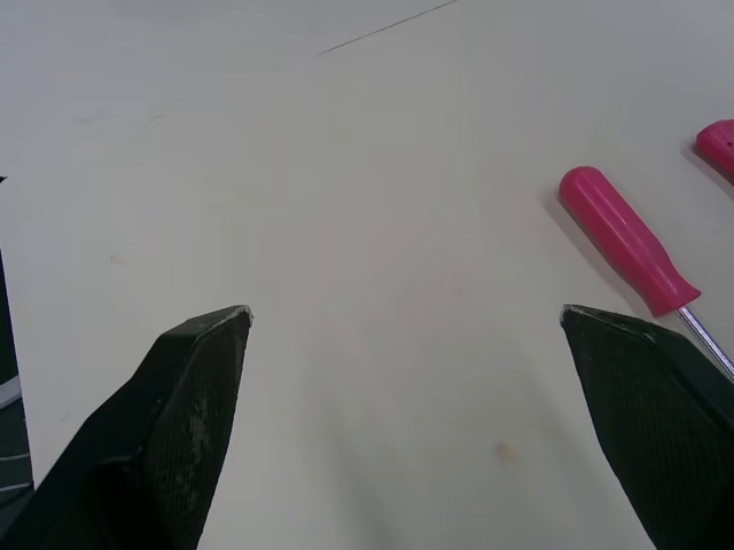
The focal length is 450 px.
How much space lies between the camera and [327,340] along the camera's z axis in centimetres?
22.1

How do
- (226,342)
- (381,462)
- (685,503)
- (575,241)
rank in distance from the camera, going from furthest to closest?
1. (575,241)
2. (381,462)
3. (226,342)
4. (685,503)

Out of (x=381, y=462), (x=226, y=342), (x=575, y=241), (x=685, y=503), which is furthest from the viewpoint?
(x=575, y=241)

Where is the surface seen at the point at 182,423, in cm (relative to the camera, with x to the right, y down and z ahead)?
(-2.6, 2.1, 6.4)

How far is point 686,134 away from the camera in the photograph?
252 mm

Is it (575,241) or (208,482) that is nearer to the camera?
(208,482)

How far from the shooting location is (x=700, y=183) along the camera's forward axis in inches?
9.42

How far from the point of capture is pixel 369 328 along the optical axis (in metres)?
0.222

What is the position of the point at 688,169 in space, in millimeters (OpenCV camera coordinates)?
(174, -57, 243)

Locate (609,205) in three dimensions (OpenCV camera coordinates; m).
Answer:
(0.119, -0.034, 0.221)

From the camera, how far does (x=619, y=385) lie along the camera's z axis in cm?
7.8

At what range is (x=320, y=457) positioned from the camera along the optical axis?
197 millimetres

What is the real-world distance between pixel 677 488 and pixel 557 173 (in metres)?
0.211

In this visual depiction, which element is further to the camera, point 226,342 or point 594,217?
point 594,217

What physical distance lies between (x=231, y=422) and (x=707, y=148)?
0.280 metres

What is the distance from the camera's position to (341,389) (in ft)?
0.691

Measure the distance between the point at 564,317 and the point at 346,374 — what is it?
0.130m

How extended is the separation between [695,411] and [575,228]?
189mm

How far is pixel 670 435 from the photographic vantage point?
6.6 cm

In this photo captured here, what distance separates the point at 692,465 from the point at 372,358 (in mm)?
161

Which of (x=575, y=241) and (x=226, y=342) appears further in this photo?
(x=575, y=241)

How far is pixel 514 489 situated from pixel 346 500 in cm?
6.8

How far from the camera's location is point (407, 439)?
0.198 m
